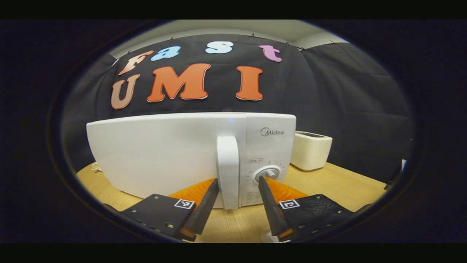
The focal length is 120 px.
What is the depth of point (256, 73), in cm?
60.1
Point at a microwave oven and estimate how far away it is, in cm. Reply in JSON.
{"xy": [189, 157], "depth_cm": 13.0}
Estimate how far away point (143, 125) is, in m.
0.112
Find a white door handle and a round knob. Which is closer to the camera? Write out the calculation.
White door handle: at (228, 171), depth ≈ 11.7 cm
Round knob: at (269, 174), depth ≈ 14.4 cm
Depths: 11.7 < 14.4
Answer: white door handle
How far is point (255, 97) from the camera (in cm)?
64.3
